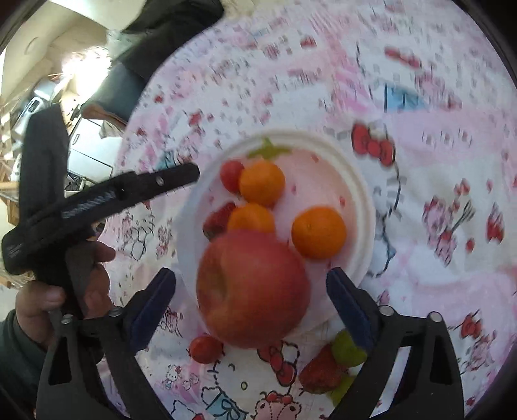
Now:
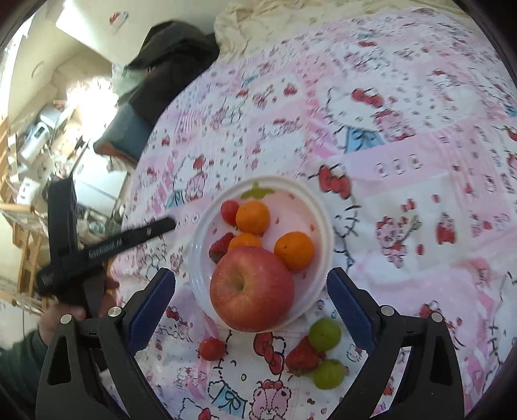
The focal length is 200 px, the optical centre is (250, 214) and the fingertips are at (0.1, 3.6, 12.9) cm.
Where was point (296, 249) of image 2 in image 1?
[320, 230]
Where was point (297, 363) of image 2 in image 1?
[315, 381]
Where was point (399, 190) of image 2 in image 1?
[451, 167]
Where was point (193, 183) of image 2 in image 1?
[187, 142]
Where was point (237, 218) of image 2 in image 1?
[240, 184]
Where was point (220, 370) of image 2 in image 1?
[215, 374]
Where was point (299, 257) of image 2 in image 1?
[325, 240]
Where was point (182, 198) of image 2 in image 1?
[173, 159]
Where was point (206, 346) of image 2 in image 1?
[199, 345]
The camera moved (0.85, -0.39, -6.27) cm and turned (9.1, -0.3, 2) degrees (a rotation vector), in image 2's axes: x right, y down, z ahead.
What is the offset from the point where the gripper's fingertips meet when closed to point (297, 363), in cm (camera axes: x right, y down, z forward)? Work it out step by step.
Same point in image 1: (315, 381)
Lens distortion: too large to triangulate
Depth ≈ 14.2 cm
Right of the camera ≈ 4.3 cm
Down from the camera ≈ 13.7 cm
From the fingertips = (right, down, depth) - fingertips = (4.3, 13.7, 14.2) - (0.1, 3.6, 12.9) = (4.2, 10.1, 1.3) cm
Between the fingers? no
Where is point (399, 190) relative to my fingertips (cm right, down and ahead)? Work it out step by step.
Same point in image 1: (451, 167)
Lens distortion: too large to triangulate
Depth ≈ 16.1 cm
Right of the camera ≈ 15.3 cm
Down from the camera ≈ -2.5 cm
From the fingertips = (right, down, depth) - fingertips = (15.3, -2.5, 16.1) - (0.1, 3.6, 12.9) = (15.2, -6.1, 3.2) cm
Between the fingers? no
